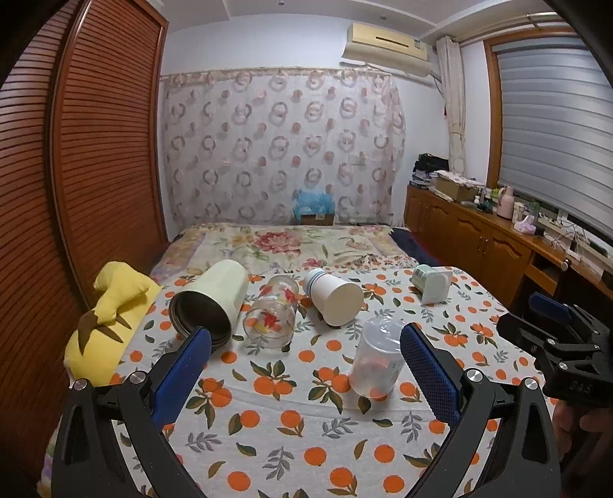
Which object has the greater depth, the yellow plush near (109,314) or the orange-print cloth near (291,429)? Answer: the yellow plush
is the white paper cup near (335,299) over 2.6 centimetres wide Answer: yes
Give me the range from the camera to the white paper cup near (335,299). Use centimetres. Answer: 31.9 centimetres
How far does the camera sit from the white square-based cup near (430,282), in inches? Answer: 14.7 inches
